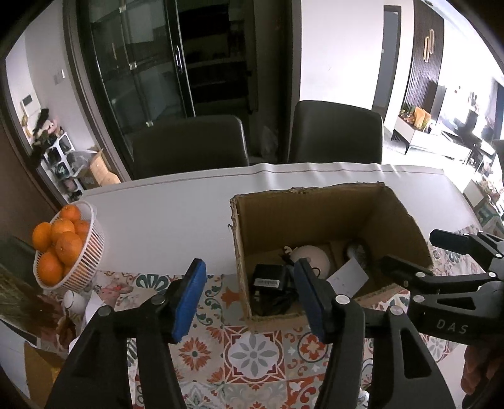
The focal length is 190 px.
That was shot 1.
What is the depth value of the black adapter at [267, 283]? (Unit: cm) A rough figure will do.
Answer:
About 27 centimeters from the camera.
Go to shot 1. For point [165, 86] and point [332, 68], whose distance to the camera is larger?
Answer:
I'd go with point [165, 86].
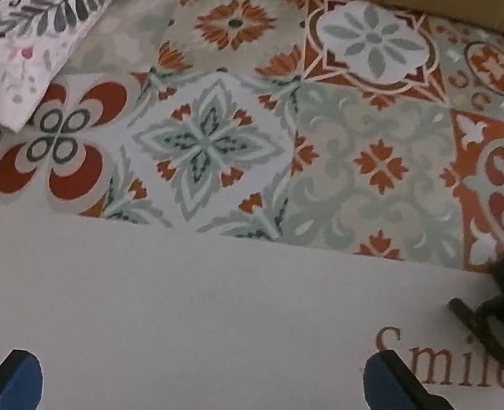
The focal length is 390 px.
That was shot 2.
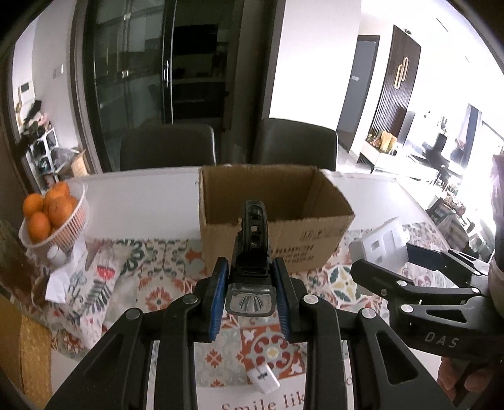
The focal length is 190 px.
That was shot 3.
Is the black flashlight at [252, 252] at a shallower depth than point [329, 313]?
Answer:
No.
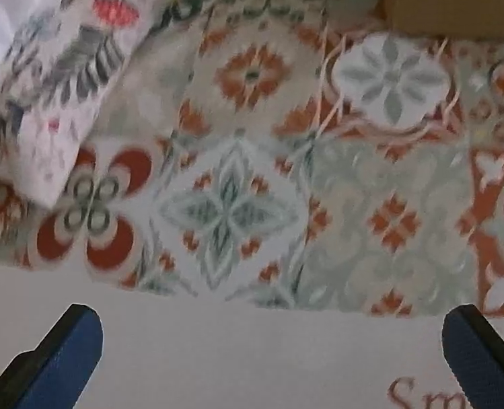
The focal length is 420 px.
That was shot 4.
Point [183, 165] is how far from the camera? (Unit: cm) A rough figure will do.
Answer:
Maybe 25 centimeters.
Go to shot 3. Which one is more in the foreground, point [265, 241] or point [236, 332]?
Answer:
Point [265, 241] is nearer.
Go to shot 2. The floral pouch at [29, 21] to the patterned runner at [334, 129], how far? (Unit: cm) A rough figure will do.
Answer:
It comes to 19 centimeters.
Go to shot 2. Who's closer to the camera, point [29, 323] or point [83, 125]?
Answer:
Point [29, 323].
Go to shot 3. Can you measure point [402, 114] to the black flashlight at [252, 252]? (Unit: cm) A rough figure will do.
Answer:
Looks like 337 centimeters.
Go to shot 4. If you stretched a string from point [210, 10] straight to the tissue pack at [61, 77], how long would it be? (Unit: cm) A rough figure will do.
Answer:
They're about 14 centimeters apart.
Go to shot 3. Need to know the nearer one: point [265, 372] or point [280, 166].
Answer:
Point [265, 372] is the nearer one.
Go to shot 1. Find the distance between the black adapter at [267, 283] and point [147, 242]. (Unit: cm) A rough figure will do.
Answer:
I'd say 27 centimeters.
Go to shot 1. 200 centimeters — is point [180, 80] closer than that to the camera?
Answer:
Yes.
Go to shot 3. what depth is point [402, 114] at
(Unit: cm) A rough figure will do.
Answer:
Depth: 197 centimeters.
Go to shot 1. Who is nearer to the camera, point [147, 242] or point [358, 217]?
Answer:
Point [358, 217] is nearer the lens.
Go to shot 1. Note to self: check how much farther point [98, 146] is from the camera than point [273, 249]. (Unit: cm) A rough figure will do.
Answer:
Approximately 84 centimeters.
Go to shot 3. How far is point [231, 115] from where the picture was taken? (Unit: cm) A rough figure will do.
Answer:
146 centimeters.
